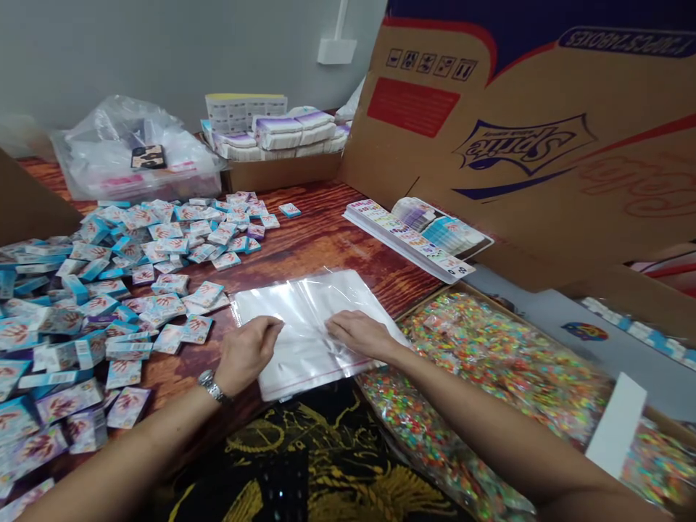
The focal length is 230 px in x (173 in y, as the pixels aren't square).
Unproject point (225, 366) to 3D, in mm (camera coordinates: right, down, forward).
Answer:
(-146, 172, 247)

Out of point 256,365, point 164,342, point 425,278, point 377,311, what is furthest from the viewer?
point 425,278

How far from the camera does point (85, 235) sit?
34.0 cm

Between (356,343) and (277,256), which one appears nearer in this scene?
(356,343)

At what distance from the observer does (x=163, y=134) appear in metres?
0.501

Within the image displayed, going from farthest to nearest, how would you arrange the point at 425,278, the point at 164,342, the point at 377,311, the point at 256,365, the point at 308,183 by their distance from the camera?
1. the point at 308,183
2. the point at 425,278
3. the point at 377,311
4. the point at 164,342
5. the point at 256,365

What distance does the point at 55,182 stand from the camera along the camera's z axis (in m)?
0.456

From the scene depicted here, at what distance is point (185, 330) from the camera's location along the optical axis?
33.3cm

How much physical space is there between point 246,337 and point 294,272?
262 mm

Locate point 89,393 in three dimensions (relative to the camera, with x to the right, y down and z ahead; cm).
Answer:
(-35.4, 24.7, 23.4)

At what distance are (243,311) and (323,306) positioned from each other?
0.160 metres

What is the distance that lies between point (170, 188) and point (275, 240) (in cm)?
31.0

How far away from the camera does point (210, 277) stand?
17.30 inches

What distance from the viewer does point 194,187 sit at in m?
0.511

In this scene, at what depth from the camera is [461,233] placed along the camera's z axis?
0.610 meters

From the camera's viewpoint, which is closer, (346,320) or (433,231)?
(346,320)

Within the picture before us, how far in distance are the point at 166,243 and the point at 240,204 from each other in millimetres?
254

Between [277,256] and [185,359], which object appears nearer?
[185,359]

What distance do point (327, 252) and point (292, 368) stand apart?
34.2 cm

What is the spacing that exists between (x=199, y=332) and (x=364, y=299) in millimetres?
329

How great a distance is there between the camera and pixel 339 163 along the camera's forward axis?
759 millimetres

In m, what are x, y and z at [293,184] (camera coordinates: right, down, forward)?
(-0.178, -0.331, 0.724)

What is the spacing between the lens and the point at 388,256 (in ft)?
2.061
